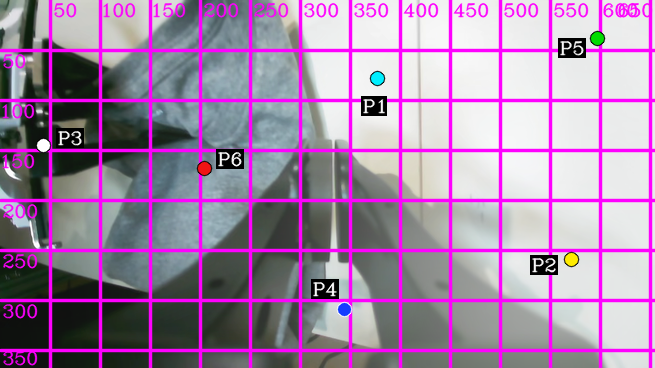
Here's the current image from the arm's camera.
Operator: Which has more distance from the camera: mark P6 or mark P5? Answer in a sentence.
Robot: It's mark P6.
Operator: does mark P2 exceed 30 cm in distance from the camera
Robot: no
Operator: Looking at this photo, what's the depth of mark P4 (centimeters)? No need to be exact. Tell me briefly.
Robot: 23 cm.
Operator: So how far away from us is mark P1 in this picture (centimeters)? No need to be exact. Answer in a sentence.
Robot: I'd say 19 cm.
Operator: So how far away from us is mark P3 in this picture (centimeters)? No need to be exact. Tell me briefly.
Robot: Depth: 21 cm.
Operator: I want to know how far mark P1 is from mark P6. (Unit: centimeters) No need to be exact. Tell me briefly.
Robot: Roughly 17 cm in a straight line.
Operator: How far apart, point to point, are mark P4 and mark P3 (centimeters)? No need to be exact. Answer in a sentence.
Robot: I get 26 cm.
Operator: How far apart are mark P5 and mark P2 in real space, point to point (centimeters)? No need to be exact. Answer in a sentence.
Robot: It comes to 12 cm.
